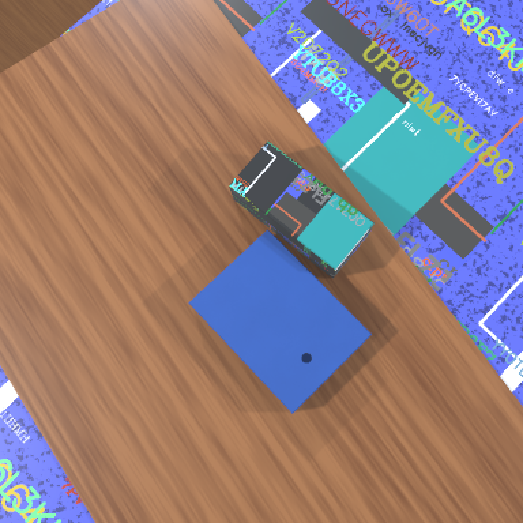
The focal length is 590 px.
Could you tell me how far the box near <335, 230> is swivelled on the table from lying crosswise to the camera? 40°.
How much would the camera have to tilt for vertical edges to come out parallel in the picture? 78°.
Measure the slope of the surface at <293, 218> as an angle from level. 0°.
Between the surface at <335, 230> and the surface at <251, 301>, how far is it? 8 centimeters.
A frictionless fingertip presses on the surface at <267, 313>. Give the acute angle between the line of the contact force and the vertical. 0°.
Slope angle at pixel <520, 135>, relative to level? 0°.
